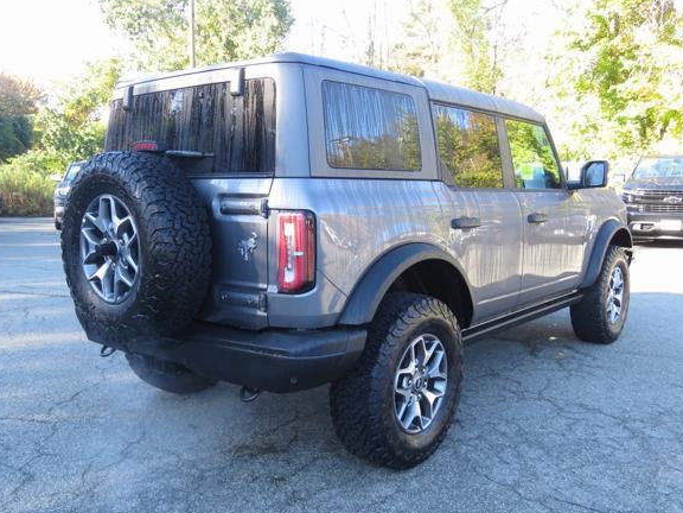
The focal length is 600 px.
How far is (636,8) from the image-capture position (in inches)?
690

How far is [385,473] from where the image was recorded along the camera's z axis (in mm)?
2947

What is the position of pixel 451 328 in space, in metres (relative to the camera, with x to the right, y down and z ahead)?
(0.57, 0.38, 3.14)

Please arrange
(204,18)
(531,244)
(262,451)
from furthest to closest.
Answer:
(204,18), (531,244), (262,451)

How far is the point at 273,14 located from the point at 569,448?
104 feet

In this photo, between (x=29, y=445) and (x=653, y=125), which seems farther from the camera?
(x=653, y=125)

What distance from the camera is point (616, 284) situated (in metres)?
5.20

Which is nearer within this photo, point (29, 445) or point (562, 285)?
point (29, 445)

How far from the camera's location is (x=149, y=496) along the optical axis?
271cm

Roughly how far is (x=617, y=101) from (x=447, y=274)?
1734 centimetres

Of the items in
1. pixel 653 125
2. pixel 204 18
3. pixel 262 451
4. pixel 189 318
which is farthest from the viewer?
pixel 204 18

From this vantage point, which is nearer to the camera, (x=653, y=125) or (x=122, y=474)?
(x=122, y=474)

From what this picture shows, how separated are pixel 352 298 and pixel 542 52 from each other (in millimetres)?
18458

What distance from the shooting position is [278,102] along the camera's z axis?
105 inches

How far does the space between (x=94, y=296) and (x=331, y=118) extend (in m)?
1.39

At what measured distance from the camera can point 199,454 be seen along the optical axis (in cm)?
312

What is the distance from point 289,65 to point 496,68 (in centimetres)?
2482

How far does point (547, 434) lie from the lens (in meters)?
3.37

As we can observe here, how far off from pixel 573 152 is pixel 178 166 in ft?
59.0

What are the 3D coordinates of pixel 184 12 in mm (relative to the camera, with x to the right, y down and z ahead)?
(-8635, -13395, 33388)

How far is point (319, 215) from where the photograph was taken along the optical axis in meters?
2.55

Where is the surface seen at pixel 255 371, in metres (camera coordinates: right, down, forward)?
(-0.37, 0.49, 2.58)

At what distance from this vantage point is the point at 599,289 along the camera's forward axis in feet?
16.0
